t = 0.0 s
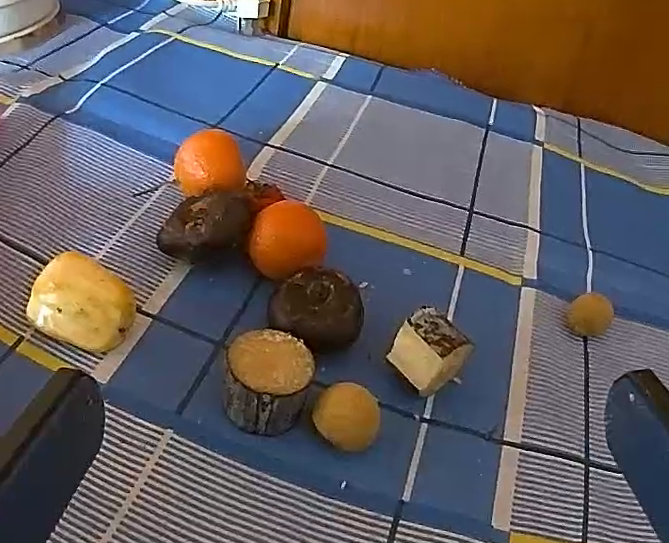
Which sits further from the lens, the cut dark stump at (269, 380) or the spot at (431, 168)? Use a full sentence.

From the camera's viewpoint, the farther of the spot at (431, 168) and the cut dark stump at (269, 380) is the spot at (431, 168).

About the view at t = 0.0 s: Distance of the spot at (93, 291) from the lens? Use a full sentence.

The depth of the spot at (93, 291) is 24.2 centimeters.

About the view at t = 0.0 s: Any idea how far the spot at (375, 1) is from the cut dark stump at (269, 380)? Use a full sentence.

Between the spot at (375, 1) and the cut dark stump at (269, 380), the distance is 38.2 centimeters.

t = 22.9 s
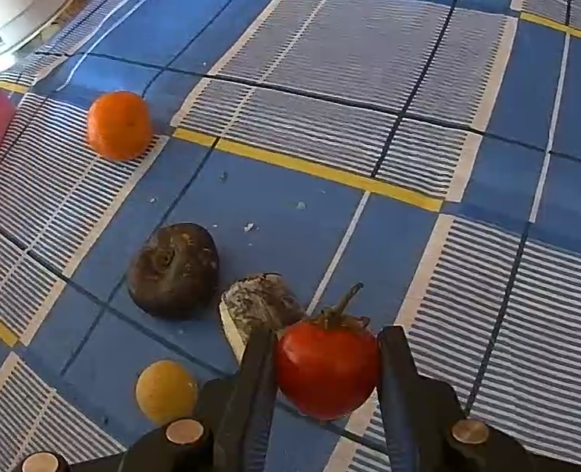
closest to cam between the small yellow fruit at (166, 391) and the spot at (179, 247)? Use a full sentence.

Out of the small yellow fruit at (166, 391) and the spot at (179, 247), closest to the camera is the small yellow fruit at (166, 391).

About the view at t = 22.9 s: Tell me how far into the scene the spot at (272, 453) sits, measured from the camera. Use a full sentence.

Relative to the camera, the spot at (272, 453) sits at a depth of 17.3 centimeters.

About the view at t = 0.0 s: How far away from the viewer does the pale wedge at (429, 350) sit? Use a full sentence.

The camera depth at the pale wedge at (429, 350) is 25.1 centimeters.

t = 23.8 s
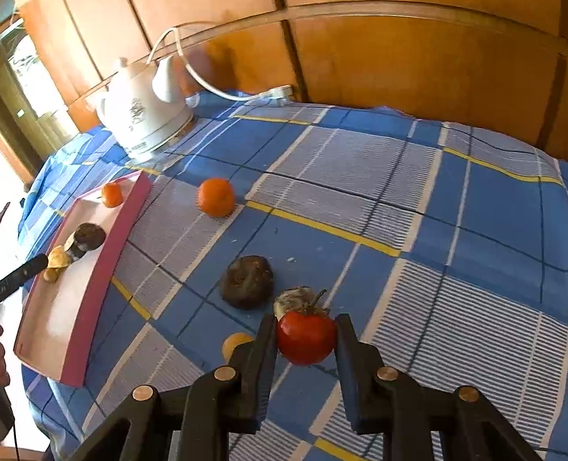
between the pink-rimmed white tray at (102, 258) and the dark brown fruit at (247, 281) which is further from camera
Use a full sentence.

Out of the pink-rimmed white tray at (102, 258) and the dark brown fruit at (247, 281), the one further from the camera is the pink-rimmed white tray.

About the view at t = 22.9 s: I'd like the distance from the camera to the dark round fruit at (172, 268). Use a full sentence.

The dark round fruit at (172, 268) lies at roughly 20.1 centimeters from the camera.

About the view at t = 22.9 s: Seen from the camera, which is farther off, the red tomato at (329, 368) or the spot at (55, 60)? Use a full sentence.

Checking the red tomato at (329, 368) against the spot at (55, 60), the farther from the camera turns out to be the spot at (55, 60).

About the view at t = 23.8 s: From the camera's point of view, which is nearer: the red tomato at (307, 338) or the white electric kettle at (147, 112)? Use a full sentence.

Checking the red tomato at (307, 338) against the white electric kettle at (147, 112), the one with less depth is the red tomato.

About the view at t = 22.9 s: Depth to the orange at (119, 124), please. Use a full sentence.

The camera is separated from the orange at (119, 124) by 25.1 centimeters.

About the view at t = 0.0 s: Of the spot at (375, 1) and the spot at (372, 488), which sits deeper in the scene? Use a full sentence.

Out of the spot at (375, 1) and the spot at (372, 488), the one further from the camera is the spot at (375, 1).

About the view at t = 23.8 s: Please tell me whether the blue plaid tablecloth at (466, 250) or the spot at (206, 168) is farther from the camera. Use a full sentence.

Comparing the spot at (206, 168) and the blue plaid tablecloth at (466, 250), the more distant object is the spot at (206, 168).

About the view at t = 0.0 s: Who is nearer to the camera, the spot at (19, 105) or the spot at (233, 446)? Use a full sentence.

Looking at the spot at (19, 105) and the spot at (233, 446), the camera sits closer to the spot at (233, 446).

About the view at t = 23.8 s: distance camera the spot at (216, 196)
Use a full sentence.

The camera sees the spot at (216, 196) at a depth of 26.2 centimeters.

